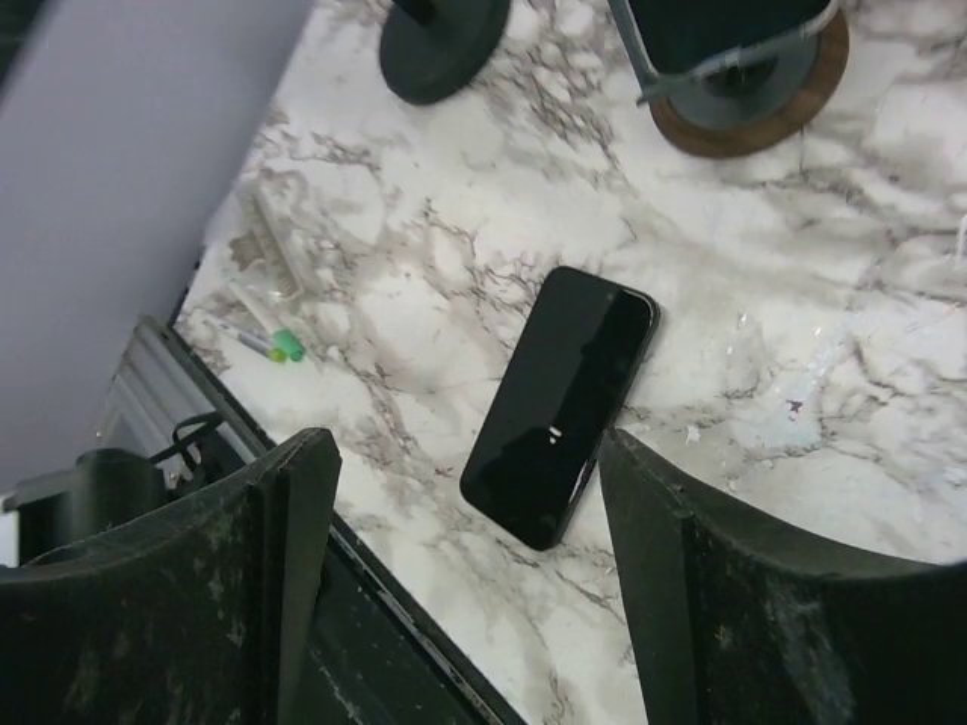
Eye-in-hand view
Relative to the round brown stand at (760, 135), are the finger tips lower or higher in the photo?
The finger tips are lower in the photo.
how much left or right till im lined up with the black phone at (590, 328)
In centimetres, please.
That's 6.0 centimetres to the right.
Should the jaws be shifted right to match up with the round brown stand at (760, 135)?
Yes
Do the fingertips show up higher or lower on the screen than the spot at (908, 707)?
In the photo, the fingertips appear higher than the spot at (908, 707).
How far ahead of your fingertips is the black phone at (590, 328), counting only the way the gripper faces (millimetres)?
Roughly 137 millimetres.
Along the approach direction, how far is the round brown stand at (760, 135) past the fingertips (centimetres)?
Around 18.7 centimetres forward.
